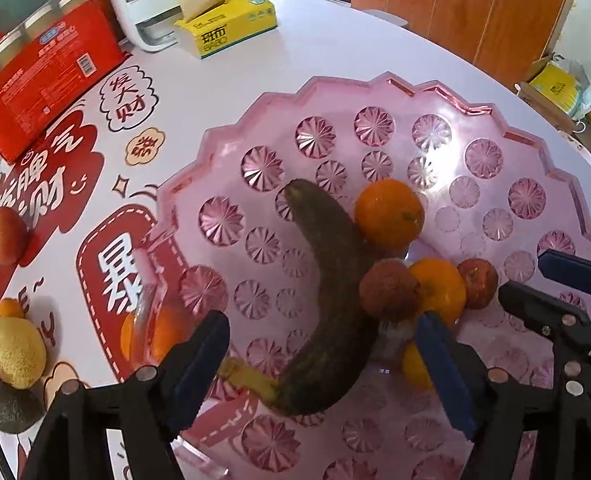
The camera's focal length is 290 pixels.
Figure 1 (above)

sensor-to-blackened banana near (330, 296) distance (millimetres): 151
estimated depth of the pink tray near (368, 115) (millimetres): 187
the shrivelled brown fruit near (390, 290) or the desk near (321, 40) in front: shrivelled brown fruit
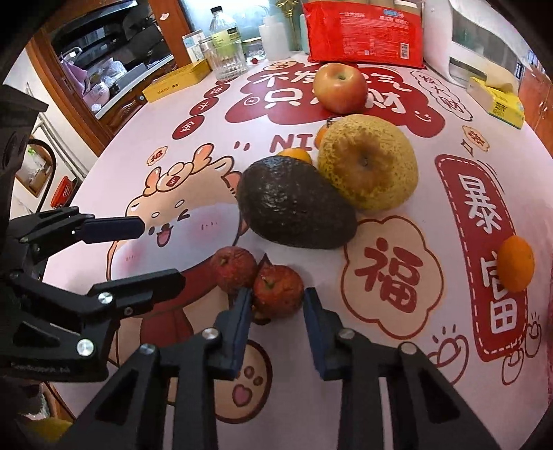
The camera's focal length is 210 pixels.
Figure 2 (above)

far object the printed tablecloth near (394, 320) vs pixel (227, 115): pixel (227, 115)
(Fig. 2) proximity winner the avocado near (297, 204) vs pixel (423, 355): pixel (423, 355)
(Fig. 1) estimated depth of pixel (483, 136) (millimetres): 167
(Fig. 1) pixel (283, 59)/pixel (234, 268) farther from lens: pixel (283, 59)
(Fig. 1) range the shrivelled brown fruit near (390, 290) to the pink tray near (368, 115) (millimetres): 125
